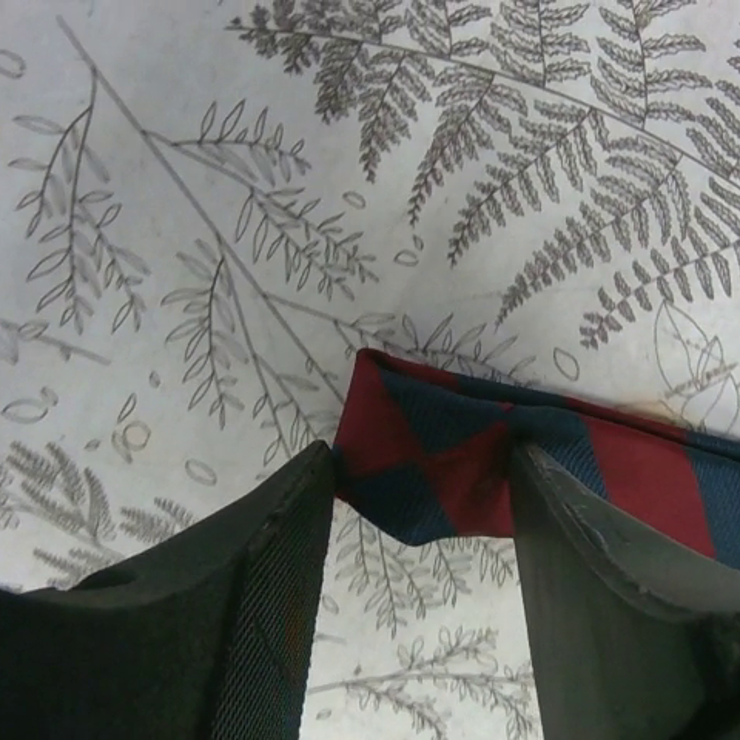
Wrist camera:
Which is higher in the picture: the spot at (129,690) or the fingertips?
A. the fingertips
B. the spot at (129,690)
A
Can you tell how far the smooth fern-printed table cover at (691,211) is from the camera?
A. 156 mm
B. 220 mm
A
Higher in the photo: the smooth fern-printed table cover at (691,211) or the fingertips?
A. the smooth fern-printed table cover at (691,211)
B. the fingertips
A
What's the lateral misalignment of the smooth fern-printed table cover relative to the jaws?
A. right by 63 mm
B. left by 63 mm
A
